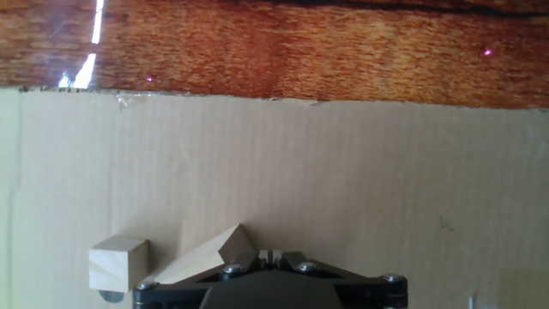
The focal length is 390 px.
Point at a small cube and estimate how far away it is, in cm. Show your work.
Pixel: (118, 261)
Edges: (118, 237), (118, 291)
Size in pixels = 291 - 237 = 54 px
Physical size ≈ 3.9 cm
Depth = focal length * physical size / size in pixels = 390 * 3.9 / 54 = 28.2 cm
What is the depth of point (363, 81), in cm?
27.3
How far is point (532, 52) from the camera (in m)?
0.26
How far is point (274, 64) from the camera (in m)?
0.28
